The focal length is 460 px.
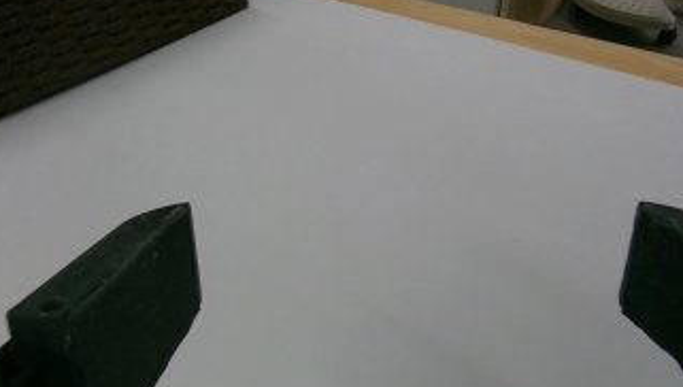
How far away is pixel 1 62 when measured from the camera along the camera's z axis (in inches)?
15.13

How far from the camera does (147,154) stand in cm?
35.0

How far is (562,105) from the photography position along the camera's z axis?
34.7 cm

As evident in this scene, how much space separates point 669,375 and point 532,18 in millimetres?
1724

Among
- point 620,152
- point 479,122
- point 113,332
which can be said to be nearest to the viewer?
point 113,332

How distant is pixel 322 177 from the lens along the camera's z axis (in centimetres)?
31.2

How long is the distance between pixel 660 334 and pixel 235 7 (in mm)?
537

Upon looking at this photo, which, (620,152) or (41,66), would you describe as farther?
(41,66)

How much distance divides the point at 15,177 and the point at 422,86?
314 millimetres

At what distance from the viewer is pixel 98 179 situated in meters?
0.332

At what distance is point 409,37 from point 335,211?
0.247m

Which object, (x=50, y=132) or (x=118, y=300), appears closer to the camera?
(x=118, y=300)

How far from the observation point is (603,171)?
28.9 centimetres

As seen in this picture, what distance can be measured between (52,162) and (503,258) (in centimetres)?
32.5

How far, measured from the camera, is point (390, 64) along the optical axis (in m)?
0.415

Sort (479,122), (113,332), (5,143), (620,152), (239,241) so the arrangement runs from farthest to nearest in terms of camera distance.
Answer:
(5,143)
(479,122)
(620,152)
(239,241)
(113,332)

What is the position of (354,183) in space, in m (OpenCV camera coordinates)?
(0.009, -0.006, 0.304)

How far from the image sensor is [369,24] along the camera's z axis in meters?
0.481

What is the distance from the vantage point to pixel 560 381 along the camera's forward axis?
0.642 feet

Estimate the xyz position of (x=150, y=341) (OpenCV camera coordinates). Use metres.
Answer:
(-0.031, 0.024, 0.076)

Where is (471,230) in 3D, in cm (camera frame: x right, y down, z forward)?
(7.5, 2.1, 26.4)

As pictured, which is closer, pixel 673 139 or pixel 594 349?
pixel 594 349

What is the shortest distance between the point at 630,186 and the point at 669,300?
0.759ft
